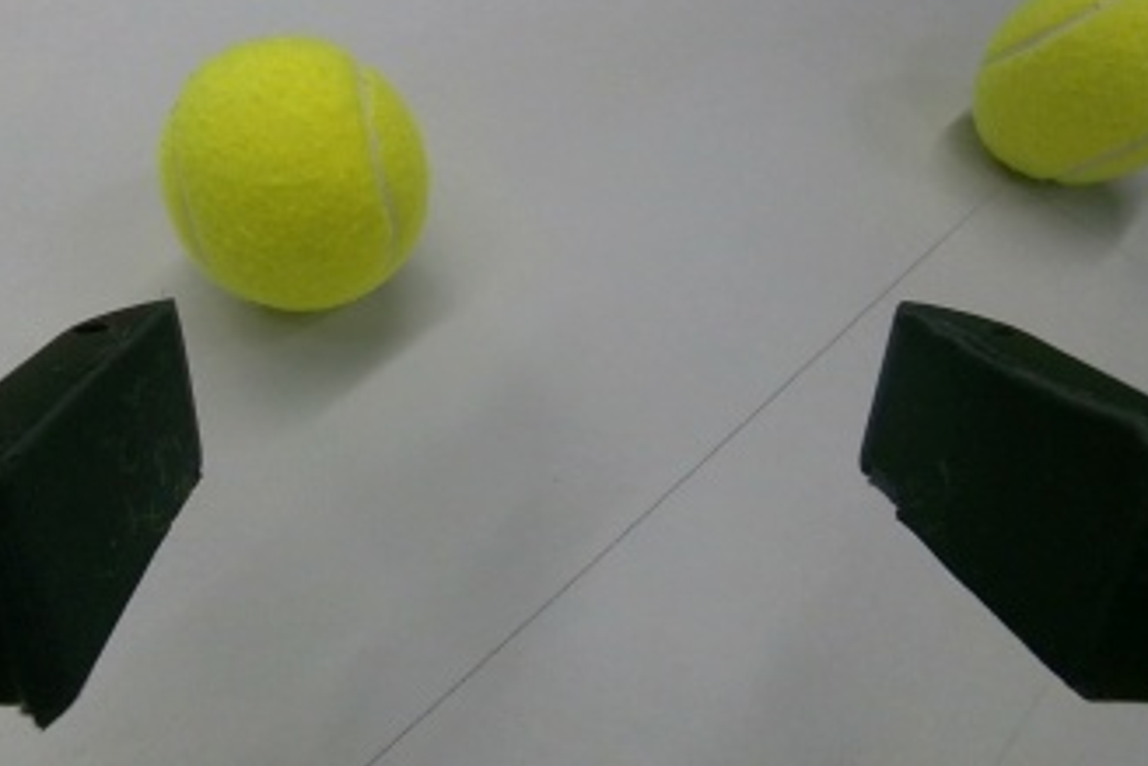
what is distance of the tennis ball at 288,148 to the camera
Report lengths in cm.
16.1

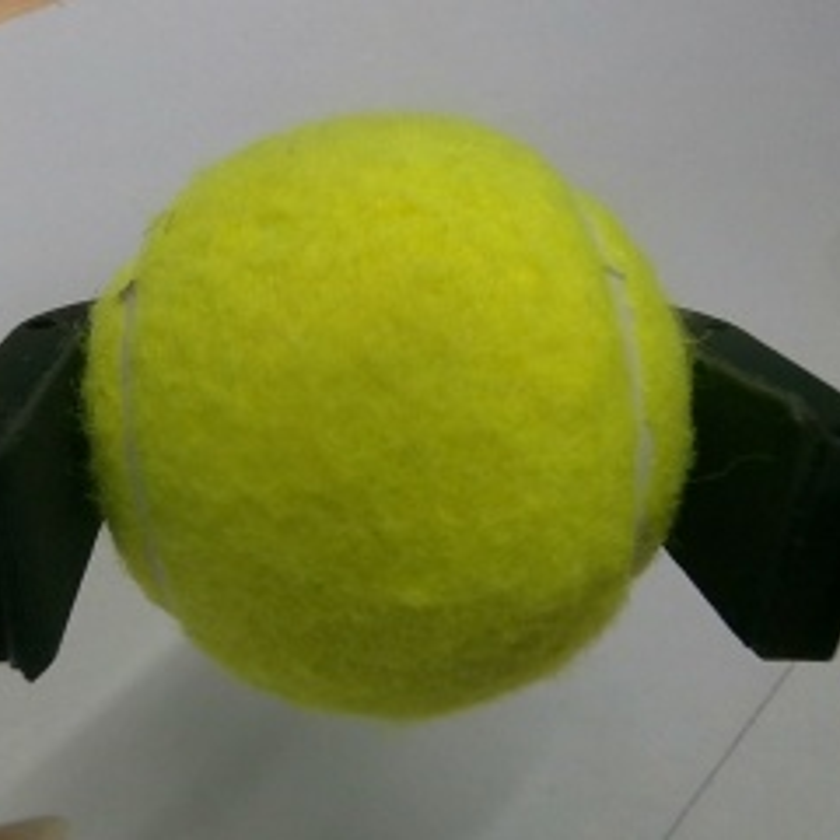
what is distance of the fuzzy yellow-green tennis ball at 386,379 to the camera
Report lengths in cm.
7.1

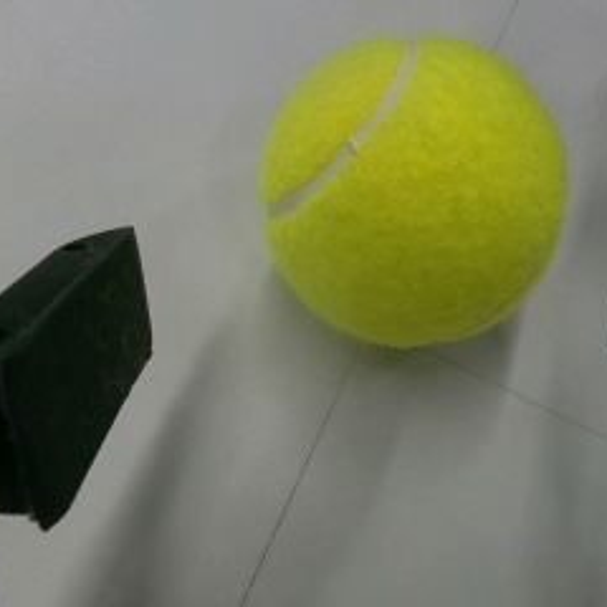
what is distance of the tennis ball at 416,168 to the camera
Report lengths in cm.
9.4

